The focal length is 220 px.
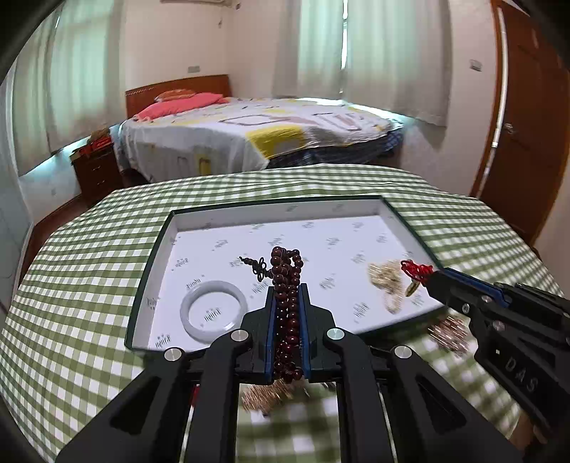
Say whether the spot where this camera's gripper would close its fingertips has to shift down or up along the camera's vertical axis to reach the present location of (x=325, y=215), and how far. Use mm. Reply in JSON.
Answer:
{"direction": "up", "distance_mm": 70}

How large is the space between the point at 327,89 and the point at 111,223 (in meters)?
1.87

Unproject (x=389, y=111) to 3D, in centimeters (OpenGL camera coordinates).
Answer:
(76.4, 95.7, -132.0)

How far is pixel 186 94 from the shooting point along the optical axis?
5.414 ft

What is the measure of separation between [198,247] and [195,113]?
1.40m

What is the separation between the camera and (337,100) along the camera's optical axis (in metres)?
1.59

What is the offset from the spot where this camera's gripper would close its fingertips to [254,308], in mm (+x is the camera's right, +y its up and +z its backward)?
(-33, -35, -79)

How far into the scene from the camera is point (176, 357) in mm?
63

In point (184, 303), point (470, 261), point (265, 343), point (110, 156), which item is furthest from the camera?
point (110, 156)

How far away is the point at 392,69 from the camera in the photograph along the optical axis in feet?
3.63

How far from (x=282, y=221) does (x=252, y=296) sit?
137mm

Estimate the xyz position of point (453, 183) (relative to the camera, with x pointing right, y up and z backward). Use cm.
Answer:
(130.9, 43.7, -132.7)

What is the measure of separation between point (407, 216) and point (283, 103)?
59.48 inches

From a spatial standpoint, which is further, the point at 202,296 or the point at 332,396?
the point at 202,296

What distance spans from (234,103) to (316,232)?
2.03m

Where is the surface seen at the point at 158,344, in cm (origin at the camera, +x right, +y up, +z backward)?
(-12.6, -10.3, -16.6)

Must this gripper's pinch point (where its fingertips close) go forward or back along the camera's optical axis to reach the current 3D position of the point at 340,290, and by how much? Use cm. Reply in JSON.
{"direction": "forward", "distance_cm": 9.8}

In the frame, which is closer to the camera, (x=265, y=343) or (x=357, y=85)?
(x=265, y=343)

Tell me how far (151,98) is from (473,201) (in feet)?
8.82

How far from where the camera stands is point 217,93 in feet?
7.27

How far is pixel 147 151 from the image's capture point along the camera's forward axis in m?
1.06

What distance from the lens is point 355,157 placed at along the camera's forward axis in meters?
1.01

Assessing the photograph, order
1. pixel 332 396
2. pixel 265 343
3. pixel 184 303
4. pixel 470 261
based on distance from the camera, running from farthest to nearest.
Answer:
pixel 470 261 > pixel 184 303 > pixel 332 396 > pixel 265 343

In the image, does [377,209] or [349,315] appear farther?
[377,209]

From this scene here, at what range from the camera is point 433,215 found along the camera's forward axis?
36.5 centimetres

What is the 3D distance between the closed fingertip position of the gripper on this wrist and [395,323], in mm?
100

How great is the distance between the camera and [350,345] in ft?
0.23
